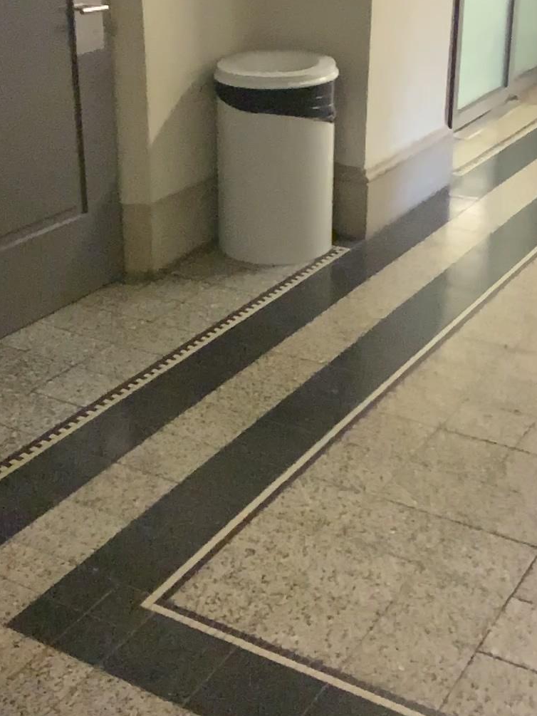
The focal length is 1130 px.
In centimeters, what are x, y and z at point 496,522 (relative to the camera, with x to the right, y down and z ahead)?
(53, 38, 270)

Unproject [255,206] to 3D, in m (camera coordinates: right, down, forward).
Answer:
(-0.05, -0.57, 4.23)

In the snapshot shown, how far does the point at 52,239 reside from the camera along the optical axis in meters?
3.78

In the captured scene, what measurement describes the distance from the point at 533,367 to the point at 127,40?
68.3 inches

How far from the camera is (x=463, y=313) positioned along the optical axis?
3819mm

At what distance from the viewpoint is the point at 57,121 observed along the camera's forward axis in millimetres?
3669

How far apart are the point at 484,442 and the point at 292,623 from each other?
918mm

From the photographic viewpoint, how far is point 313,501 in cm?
279

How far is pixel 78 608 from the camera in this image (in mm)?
2392

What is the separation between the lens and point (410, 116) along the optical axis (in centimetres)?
483

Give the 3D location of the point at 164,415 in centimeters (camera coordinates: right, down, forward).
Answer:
(-29, 16, 318)

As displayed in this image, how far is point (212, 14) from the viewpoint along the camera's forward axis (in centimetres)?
420

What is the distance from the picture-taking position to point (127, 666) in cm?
223

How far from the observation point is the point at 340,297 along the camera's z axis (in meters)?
3.97
